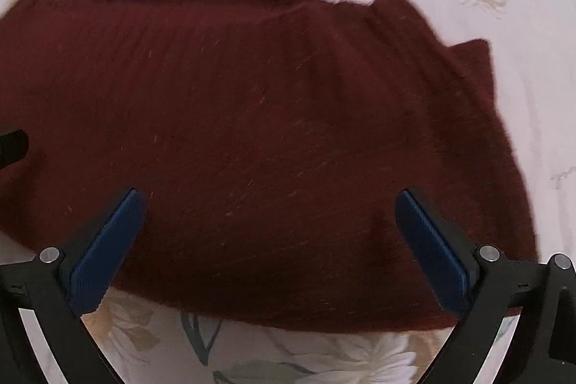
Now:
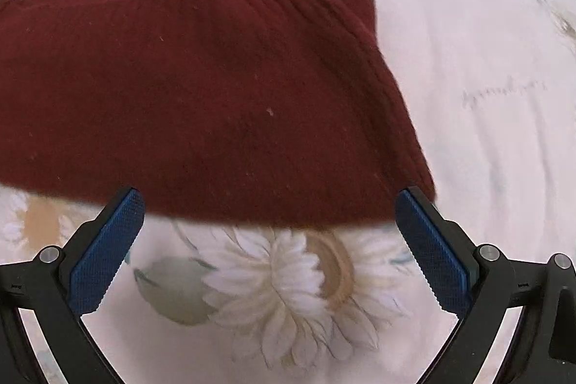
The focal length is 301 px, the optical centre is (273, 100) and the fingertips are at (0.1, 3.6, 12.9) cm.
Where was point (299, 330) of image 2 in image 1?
out of view
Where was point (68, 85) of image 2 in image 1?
[117, 137]
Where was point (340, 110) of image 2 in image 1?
[464, 204]
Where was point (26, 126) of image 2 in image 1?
[59, 182]
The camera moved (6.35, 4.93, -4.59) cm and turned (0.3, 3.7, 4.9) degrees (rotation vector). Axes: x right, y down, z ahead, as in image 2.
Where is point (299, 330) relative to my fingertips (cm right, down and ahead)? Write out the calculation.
Match in image 1: out of view, so can't triangulate
Depth by eye ≈ 14.5 cm
Right of the camera ≈ 1.6 cm
Down from the camera ≈ 14.2 cm
From the fingertips = (right, down, depth) − fingertips = (1.6, 14.2, 14.5) − (0.1, 3.6, 12.9) = (1.5, 10.6, 1.6) cm
Between the fingers? no
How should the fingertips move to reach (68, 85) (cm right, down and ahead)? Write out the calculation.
Match in image 1: (117, 137)
Lens distortion: too large to triangulate
Depth by eye ≈ 21.5 cm
Right of the camera ≈ -17.6 cm
Down from the camera ≈ -1.3 cm
From the fingertips = (right, down, depth) − fingertips = (-17.6, -1.3, 21.5) − (0.1, 3.6, 12.9) = (-17.7, -4.9, 8.6) cm
Between the fingers? no
